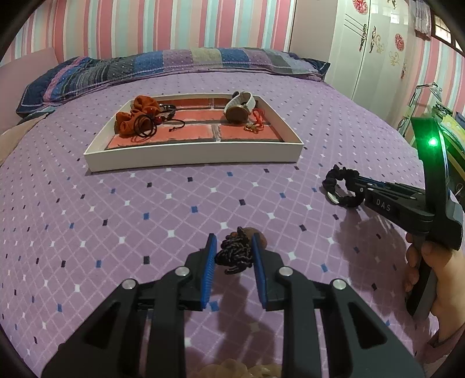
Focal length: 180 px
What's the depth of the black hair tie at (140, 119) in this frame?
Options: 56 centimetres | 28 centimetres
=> 28 centimetres
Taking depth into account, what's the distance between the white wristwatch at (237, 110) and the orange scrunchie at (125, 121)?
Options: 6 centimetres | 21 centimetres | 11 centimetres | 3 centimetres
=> 21 centimetres
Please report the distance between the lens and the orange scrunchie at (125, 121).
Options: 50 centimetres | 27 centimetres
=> 27 centimetres
